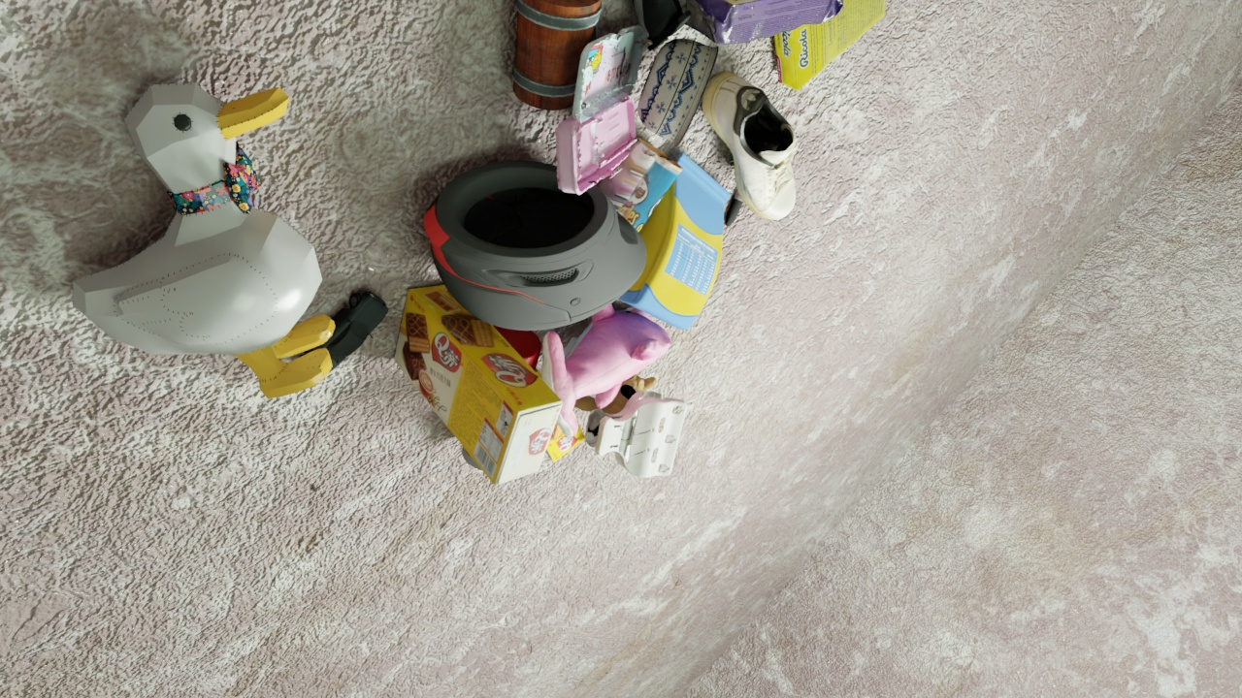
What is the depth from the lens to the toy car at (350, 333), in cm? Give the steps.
Edges: (385, 303), (331, 367)
Actual size parallel to the image plane ≈ 9.1 cm
Size in pixels = √((385 − 331)² + (367 − 303)²) = 84 px
Focal length ≈ 890 px
Distance = focal length × actual size / size in pixels = 890 × 9.1 / 84 = 96.4 cm
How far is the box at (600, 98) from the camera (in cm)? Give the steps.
Edges: (602, 36), (585, 192)
Actual size parallel to the image plane ≈ 16.6 cm
Size in pixels = √((602 − 585)² + (192 − 36)²) = 157 px
Distance = focal length × actual size / size in pixels = 890 × 16.6 / 157 = 94.1 cm
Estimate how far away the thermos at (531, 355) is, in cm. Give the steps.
Edges: (519, 330), (480, 468)
Actual size parallel to the image plane ≈ 18.9 cm
Size in pixels = √((519 − 480)² + (468 − 330)²) = 143 px
Distance = focal length × actual size / size in pixels = 890 × 18.9 / 143 = 117.6 cm
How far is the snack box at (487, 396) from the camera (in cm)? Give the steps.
Edges: (406, 295), (542, 463)
Actual size parallel to the image plane ≈ 24.3 cm
Size in pixels = √((542 − 406)² + (463 − 295)²) = 216 px
Distance = focal length × actual size / size in pixels = 890 × 24.3 / 216 = 100.1 cm
